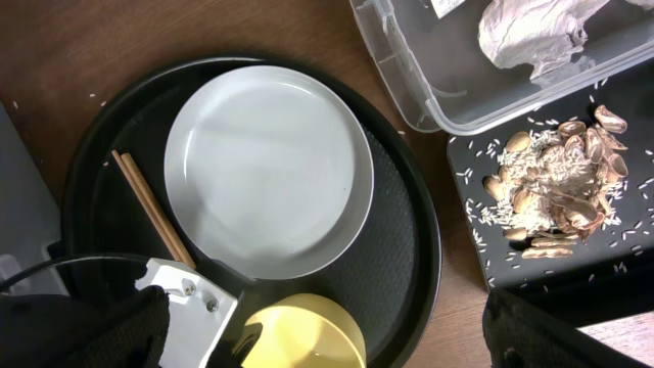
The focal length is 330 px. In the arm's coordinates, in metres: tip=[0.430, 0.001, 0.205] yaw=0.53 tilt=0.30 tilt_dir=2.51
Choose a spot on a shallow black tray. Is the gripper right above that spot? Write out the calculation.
Shallow black tray: at (382, 277)
Spot straight below the gripper: (353, 187)
Gap right in the picture: about 0.030 m
Gap up in the picture: about -0.084 m
Picture right, in the arm's axes = (cos(yaw), sin(yaw)) = (cos(0.53), sin(0.53)) = (0.863, 0.506)
Picture up, in the arm's axes = (-sin(yaw), cos(yaw)) = (-0.506, 0.863)
Move = gap right * picture right + gap up * picture up = 0.030 * (0.863, 0.506) + (-0.084) * (-0.506, 0.863) = (0.068, -0.057) m
New position = tip + move = (0.430, 0.001) + (0.068, -0.057) = (0.498, -0.056) m
Length of the move = sqrt(0.068^2 + (-0.057)^2) = 0.089 m
Lined up (within 0.02 m)? 0.089 >= 0.02, so no
